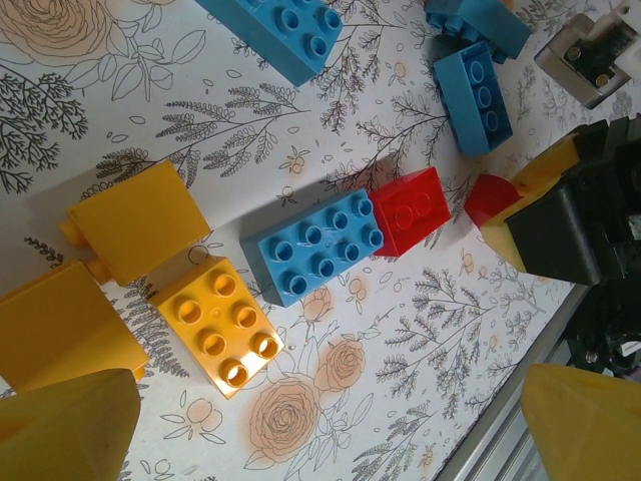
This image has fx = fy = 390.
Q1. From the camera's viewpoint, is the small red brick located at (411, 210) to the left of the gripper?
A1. no

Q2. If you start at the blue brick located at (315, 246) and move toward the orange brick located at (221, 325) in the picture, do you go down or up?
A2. down

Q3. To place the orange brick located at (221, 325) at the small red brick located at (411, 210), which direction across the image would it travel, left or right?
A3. right

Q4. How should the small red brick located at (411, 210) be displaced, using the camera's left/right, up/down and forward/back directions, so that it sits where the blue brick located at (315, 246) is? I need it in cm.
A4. 5.0cm left; 1.8cm down; 3.1cm back

